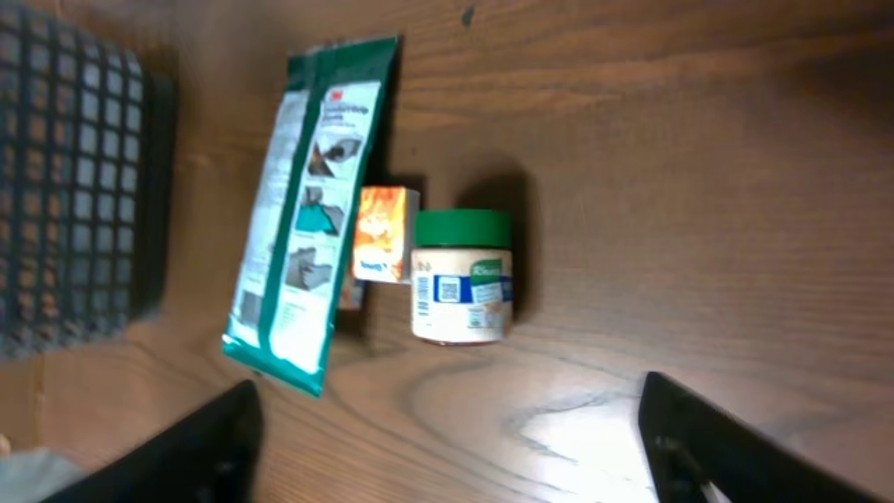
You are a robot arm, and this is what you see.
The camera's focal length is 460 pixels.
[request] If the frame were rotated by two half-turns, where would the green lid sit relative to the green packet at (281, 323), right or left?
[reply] Right
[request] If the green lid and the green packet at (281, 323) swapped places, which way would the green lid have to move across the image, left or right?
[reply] Left
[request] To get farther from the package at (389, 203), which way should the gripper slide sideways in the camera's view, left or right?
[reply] Right
